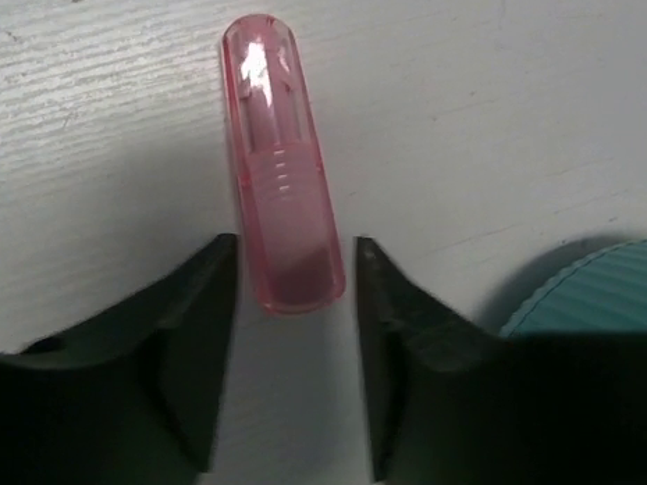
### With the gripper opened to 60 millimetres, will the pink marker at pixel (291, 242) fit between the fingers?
yes

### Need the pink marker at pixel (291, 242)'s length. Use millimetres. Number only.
85

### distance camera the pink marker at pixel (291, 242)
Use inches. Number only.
6.2

